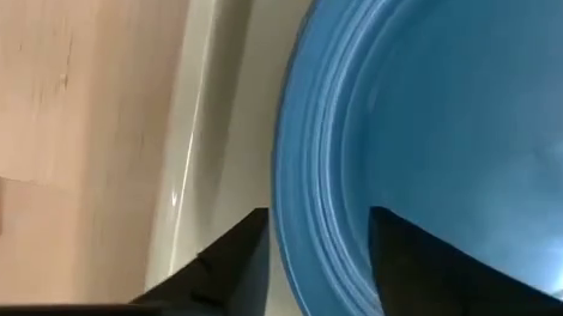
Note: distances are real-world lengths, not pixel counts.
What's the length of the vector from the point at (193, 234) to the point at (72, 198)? 5.1 centimetres.
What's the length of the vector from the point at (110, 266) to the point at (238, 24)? 11.4 centimetres.
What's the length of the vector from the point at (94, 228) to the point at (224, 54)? 9.0 centimetres.
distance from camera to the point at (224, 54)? 15.1 centimetres.
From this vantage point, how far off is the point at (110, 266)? 16.7 centimetres.
